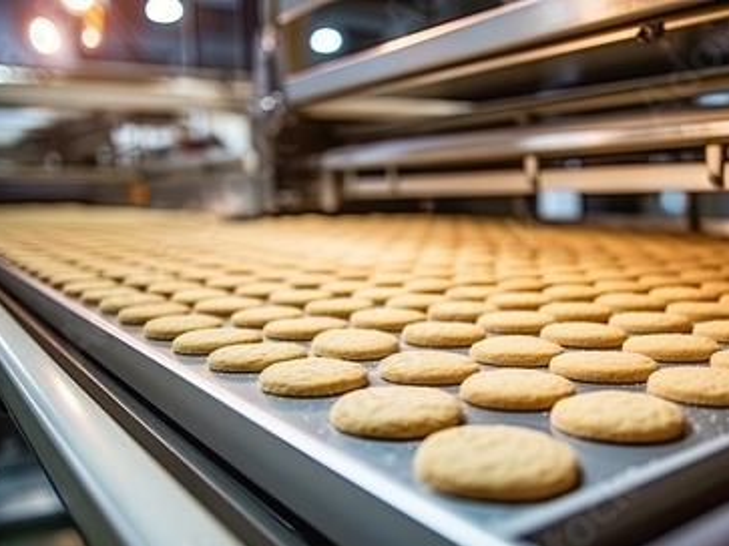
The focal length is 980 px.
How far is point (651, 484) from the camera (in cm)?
36.3
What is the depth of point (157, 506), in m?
0.396
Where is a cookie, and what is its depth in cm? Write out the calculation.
Pixel: (497, 464)
Opposite edges: (414, 458), (577, 468)
Span in pixels = sqrt((577 - 414)^2 + (468 - 458)^2) = 163 px
True span ≈ 6.4 cm
Depth = focal length * true span / span in pixels = 980 * 6.4 / 163 = 38.5 cm
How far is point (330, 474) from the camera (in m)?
0.395
